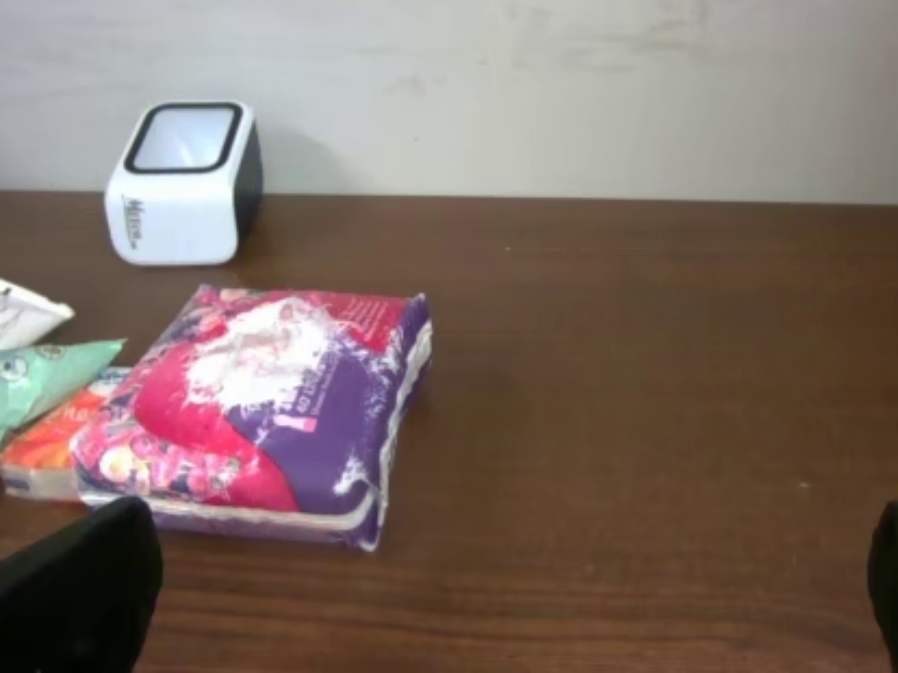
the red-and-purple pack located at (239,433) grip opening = 12.0 centimetres
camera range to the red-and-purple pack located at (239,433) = 27.4 centimetres
